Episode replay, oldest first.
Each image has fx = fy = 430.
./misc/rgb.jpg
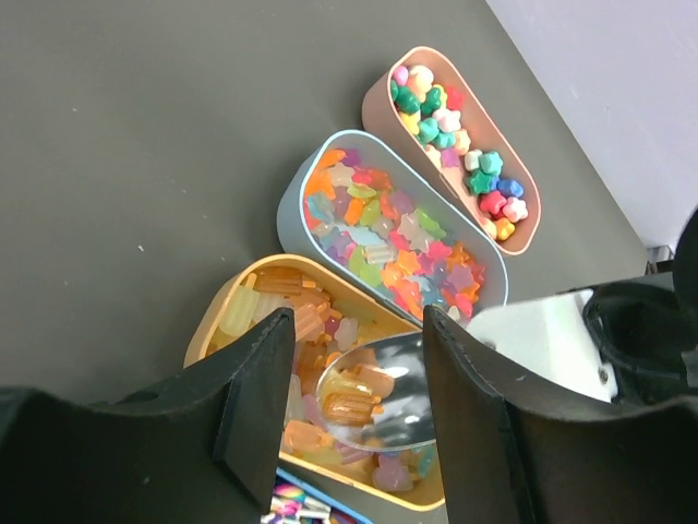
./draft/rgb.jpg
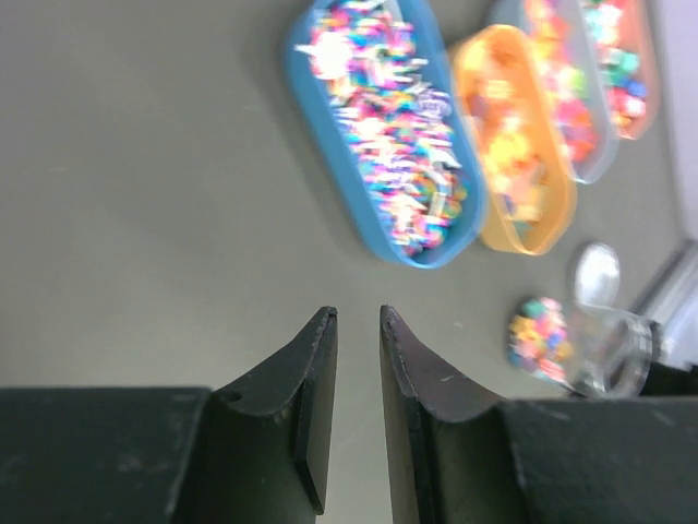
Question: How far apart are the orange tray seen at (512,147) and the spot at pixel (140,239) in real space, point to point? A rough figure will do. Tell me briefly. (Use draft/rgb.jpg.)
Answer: Roughly 320 mm.

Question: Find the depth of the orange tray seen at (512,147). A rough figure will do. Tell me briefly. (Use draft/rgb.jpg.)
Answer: Close to 389 mm.

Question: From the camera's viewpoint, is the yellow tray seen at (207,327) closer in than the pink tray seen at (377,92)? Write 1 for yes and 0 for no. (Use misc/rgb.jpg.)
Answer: 1

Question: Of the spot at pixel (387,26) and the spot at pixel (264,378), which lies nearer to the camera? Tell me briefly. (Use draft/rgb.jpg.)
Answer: The spot at pixel (264,378) is the nearer one.

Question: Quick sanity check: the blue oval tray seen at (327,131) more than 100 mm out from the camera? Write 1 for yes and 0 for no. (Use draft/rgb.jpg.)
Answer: 1

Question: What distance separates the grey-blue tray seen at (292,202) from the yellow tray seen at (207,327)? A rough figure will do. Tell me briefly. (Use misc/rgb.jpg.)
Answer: The distance is about 89 mm.

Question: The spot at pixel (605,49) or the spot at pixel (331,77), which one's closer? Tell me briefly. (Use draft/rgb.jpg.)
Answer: The spot at pixel (331,77) is nearer the lens.

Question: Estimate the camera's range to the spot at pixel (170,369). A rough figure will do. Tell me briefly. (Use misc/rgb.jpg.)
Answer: It's 231 mm away.

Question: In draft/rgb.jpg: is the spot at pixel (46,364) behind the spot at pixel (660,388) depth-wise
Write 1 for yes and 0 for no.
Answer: 0

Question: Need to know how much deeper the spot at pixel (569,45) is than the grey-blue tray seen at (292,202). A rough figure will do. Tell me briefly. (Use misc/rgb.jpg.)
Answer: Roughly 287 mm farther from the camera.

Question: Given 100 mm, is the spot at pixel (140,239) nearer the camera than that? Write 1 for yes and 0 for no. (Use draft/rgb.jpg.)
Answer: 0

